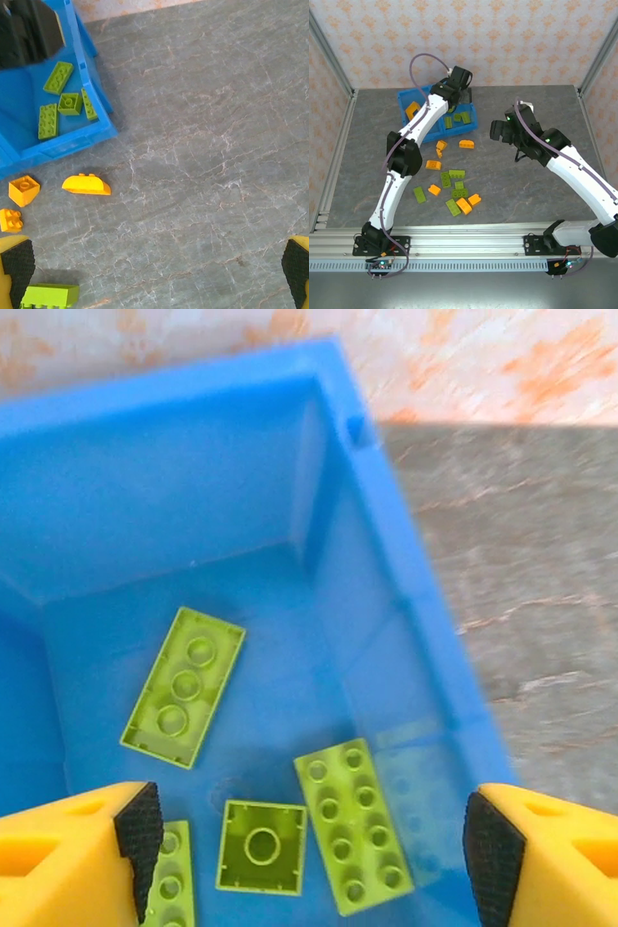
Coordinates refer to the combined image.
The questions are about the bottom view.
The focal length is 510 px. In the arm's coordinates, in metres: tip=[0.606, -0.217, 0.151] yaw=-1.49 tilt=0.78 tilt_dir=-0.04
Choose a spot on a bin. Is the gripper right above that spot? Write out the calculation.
Bin: at (416, 565)
Spot straight below the gripper: (281, 797)
Error right in the image ≈ 0.031 m
Error up in the image ≈ 0.061 m
Image right, in the arm's axes = (cos(yaw), sin(yaw)) = (cos(-1.49), sin(-1.49)) = (0.081, -0.997)
Image up, in the arm's axes = (-sin(yaw), cos(yaw)) = (0.997, 0.081)
Move = error right × image right + error up × image up = 0.031 × (0.081, -0.997) + 0.061 × (0.997, 0.081) = (0.063, -0.026) m
New position = tip + move = (0.606, -0.217) + (0.063, -0.026) = (0.669, -0.243) m
Length of the move = √(0.063² + (-0.026)²) = 0.068 m
Lined up (within 0.02 m)? 0.068 ≥ 0.02, so no
